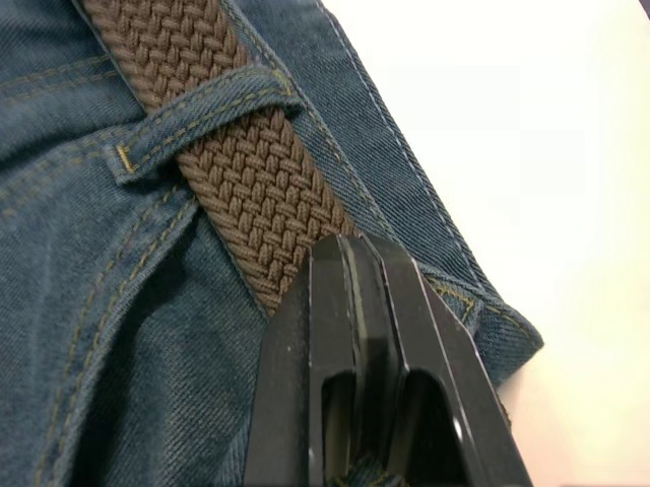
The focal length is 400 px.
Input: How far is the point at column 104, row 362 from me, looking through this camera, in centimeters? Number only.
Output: 7.6
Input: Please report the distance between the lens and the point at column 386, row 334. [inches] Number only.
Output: 2.5
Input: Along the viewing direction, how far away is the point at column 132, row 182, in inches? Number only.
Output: 3.7
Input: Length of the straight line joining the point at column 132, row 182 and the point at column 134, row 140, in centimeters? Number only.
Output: 1.0
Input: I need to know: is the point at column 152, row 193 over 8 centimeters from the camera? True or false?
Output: True
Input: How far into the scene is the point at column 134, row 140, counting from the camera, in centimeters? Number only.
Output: 9.5
